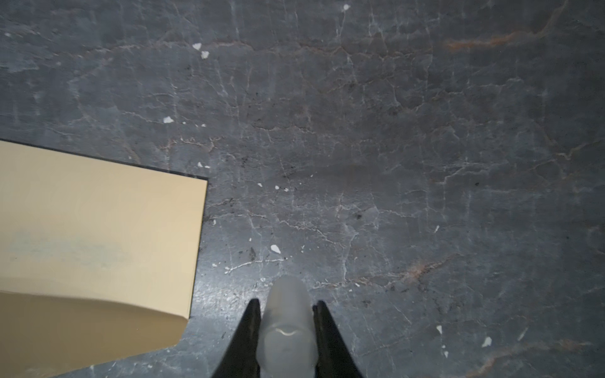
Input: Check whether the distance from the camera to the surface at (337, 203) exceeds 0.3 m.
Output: no
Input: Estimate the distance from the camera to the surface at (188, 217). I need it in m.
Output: 0.165
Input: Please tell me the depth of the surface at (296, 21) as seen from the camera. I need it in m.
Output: 0.153
